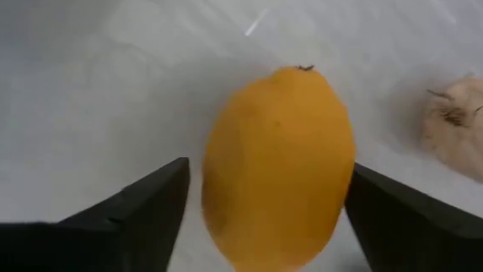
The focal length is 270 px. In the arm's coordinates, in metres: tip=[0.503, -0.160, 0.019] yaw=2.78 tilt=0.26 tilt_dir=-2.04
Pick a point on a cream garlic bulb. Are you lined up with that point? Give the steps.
Cream garlic bulb: pixel (469, 133)
Spot straight below the gripper: (267, 167)
Offset right in the picture ≈ 0.077 m
Offset up in the picture ≈ 0.014 m
Picture right, in the arm's axes = (cos(yaw), sin(yaw)) = (cos(2.78), sin(2.78)) = (-0.935, 0.354)
Picture up, in the arm's axes = (-sin(yaw), cos(yaw)) = (-0.354, -0.935)
Move = offset right · picture right + offset up · picture up = 0.077 · (-0.935, 0.354) + 0.014 · (-0.354, -0.935) = (-0.077, 0.014) m
New position = tip + move = (0.503, -0.160) + (-0.077, 0.014) = (0.426, -0.146) m
Length of the move = √((-0.077)² + 0.014²) = 0.078 m
Lined up (within 0.02 m)? 0.078 ≥ 0.02, so no
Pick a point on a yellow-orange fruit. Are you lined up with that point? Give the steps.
Yellow-orange fruit: pixel (278, 166)
Spot straight below the gripper: (267, 167)
Offset right in the picture ≈ -0.001 m
Offset up in the picture ≈ 0.007 m
Picture right, in the arm's axes = (cos(yaw), sin(yaw)) = (cos(2.78), sin(2.78)) = (-0.935, 0.354)
Picture up, in the arm's axes = (-sin(yaw), cos(yaw)) = (-0.354, -0.935)
Move = offset right · picture right + offset up · picture up = -0.001 · (-0.935, 0.354) + 0.007 · (-0.354, -0.935) = (-0.002, -0.007) m
New position = tip + move = (0.503, -0.160) + (-0.002, -0.007) = (0.501, -0.167) m
Length of the move = √((-0.002)² + (-0.007)²) = 0.007 m
Lined up (within 0.02 m)? 0.007 < 0.02, so yes
